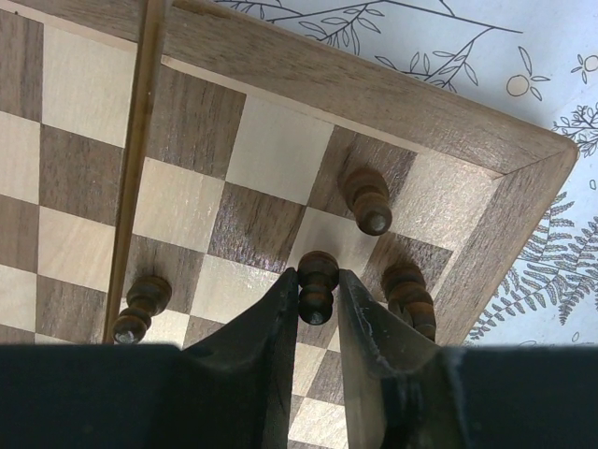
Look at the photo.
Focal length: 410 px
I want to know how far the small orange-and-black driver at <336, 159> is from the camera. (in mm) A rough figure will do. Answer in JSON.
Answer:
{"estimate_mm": null}
Give me the range from the camera to the dark pawn at <318, 276>. (in mm) A rough figure will do. Answer in JSON.
Answer:
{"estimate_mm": 140}
